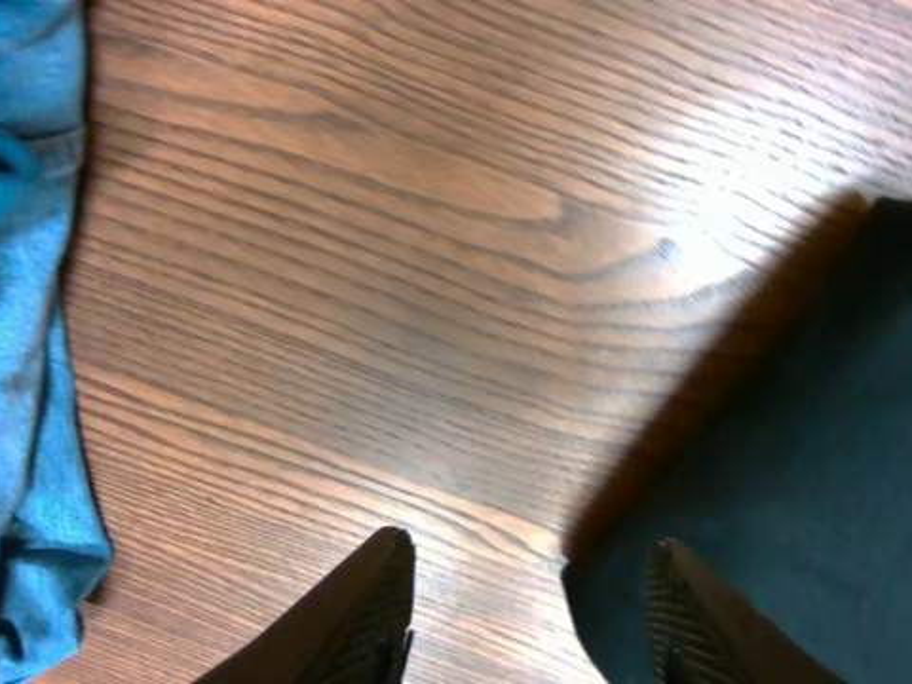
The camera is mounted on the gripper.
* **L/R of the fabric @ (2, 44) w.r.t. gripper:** Left.
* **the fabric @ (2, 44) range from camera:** 0.17 metres.
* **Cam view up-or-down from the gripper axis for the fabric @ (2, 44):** Up.
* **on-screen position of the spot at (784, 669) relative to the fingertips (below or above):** Below.
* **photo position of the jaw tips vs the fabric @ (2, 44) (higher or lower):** Lower.
